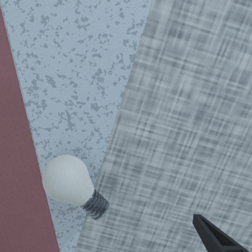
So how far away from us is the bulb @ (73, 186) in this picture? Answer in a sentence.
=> The camera is 142 mm from the bulb @ (73, 186).
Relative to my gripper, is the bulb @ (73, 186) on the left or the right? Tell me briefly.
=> Going by the photo, left.
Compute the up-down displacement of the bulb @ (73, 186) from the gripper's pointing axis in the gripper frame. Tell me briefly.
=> Looks like 6 mm up.
